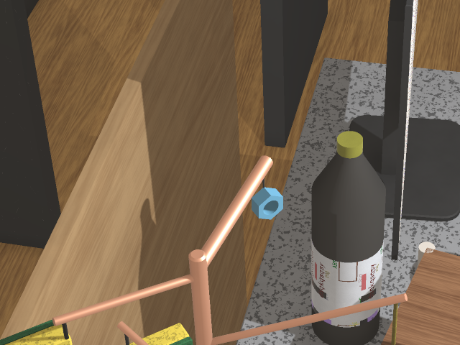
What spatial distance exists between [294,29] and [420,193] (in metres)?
1.350

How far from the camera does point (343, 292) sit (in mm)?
1608

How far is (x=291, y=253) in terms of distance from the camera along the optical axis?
1809 millimetres

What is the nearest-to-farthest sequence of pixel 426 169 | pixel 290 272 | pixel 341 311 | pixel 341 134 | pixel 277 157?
pixel 341 311 → pixel 341 134 → pixel 290 272 → pixel 426 169 → pixel 277 157

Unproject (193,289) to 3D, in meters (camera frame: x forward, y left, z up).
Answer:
(1.114, 0.031, -0.099)

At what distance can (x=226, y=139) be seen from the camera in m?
2.216

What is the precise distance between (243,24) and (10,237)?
101.3 centimetres

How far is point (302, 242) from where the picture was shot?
5.985 ft

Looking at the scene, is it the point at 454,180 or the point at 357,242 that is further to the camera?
the point at 454,180

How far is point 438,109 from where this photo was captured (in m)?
2.033

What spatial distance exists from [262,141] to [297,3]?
35.9 cm

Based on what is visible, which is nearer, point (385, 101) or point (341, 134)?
point (341, 134)

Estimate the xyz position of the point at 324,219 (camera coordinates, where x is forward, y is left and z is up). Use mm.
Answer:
(1544, -111, -55)

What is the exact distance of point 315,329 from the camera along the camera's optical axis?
1.689m

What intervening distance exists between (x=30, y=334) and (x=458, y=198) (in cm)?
92.6

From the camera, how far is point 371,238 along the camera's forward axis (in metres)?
1.558

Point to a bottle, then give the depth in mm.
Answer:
(347, 243), 1553 mm

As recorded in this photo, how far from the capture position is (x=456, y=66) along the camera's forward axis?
3476 millimetres
